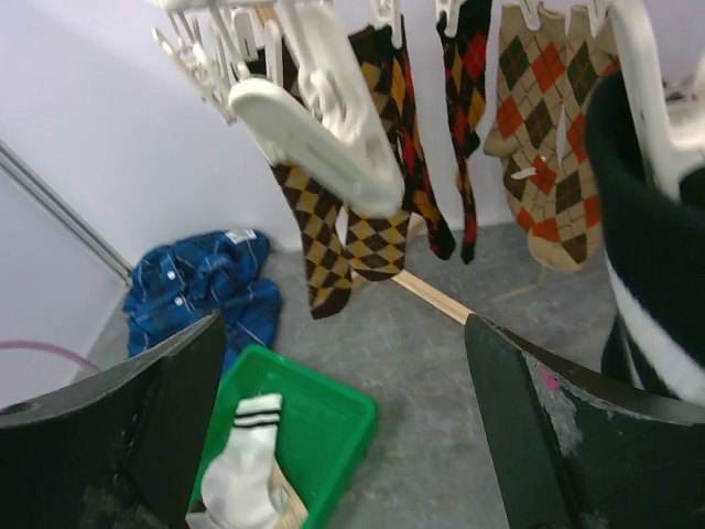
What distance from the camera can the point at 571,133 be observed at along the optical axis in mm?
445

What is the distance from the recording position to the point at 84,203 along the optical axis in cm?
93.1

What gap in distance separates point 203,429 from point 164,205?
867 millimetres

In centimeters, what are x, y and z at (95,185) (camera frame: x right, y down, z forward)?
(-53.0, -16.6, 88.6)

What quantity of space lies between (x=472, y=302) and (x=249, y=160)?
462 millimetres

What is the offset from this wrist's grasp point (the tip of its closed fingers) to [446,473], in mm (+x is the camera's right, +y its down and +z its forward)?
(119, 233, 373)

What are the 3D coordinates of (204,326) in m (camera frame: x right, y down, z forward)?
(-0.044, 0.019, 0.130)

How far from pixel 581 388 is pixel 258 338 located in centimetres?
69.6

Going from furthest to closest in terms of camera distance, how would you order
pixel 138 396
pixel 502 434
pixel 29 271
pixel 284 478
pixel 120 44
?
pixel 29 271
pixel 120 44
pixel 284 478
pixel 502 434
pixel 138 396

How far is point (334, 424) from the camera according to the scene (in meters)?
0.61

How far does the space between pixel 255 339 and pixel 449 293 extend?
1.112ft

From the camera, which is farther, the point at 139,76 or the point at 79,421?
the point at 139,76

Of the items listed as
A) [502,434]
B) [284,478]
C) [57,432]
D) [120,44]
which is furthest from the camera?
[120,44]

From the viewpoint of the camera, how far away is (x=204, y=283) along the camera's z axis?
81.3cm

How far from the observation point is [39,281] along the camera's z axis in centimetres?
89.3

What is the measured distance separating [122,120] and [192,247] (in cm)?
27.2

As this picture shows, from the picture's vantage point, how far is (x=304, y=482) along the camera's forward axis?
56.7 centimetres

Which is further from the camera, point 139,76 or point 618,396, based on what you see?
point 139,76

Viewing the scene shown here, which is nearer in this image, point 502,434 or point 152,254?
point 502,434

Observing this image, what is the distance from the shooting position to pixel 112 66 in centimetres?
68.0

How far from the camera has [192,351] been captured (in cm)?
11.8

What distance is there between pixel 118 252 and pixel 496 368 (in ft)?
3.66

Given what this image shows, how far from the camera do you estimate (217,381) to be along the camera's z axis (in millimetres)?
140

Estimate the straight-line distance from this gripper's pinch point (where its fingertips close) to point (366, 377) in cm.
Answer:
51.9

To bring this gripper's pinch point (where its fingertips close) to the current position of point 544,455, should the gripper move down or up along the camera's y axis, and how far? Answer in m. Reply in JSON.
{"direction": "down", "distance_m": 0.020}

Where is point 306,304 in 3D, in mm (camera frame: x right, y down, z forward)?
(-80, 71, 785)

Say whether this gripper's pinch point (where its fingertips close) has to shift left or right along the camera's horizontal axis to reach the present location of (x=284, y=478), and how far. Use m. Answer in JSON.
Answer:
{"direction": "left", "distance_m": 0.085}
